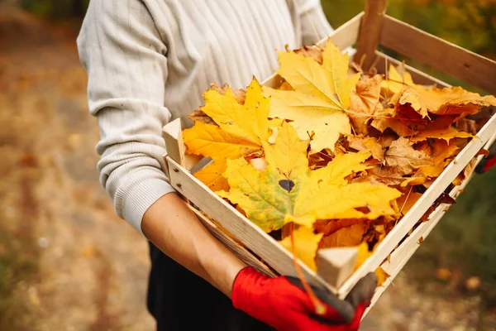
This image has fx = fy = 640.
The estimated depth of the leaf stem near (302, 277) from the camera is 74.8 cm.
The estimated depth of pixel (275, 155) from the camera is 84.5 cm.
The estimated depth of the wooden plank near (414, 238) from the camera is 94.1 cm.
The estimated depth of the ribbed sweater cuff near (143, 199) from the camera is 93.7 cm.
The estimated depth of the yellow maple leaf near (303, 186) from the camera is 82.1 cm.
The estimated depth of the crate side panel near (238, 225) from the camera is 81.7 cm.
